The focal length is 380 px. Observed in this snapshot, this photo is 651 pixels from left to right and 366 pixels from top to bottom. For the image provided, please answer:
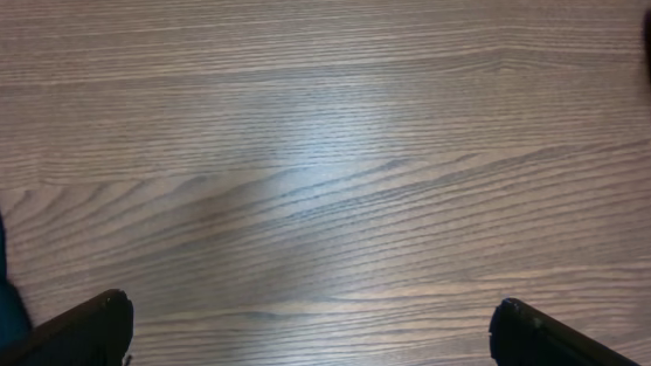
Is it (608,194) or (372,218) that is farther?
(608,194)

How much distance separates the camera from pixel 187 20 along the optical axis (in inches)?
13.31

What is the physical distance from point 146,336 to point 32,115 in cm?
21.6

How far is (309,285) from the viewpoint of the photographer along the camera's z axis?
347mm

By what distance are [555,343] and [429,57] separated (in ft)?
1.108

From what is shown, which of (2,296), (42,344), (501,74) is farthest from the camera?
(501,74)

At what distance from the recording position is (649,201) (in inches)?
15.69

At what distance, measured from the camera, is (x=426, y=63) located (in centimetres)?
36.9

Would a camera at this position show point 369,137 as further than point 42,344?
Yes

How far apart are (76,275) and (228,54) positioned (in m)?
0.234

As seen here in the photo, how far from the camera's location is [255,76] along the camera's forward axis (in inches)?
13.59

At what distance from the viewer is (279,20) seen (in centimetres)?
35.0

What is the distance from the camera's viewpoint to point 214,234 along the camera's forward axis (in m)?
0.336

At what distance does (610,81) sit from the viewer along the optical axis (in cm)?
39.6

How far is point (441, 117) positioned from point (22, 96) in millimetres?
377

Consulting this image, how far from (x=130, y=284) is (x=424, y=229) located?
0.270 m

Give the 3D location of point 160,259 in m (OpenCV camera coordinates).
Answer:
(-0.145, 0.067, 0.329)

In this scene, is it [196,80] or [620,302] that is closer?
[196,80]

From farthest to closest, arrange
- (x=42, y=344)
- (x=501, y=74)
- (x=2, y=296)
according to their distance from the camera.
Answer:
(x=501, y=74)
(x=2, y=296)
(x=42, y=344)

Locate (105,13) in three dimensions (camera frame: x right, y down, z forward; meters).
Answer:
(-0.196, -0.151, 0.328)

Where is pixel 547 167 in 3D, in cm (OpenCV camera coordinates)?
(22.2, -1.5, 38.4)

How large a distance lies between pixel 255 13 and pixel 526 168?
0.302 m

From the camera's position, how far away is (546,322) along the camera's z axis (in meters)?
0.079
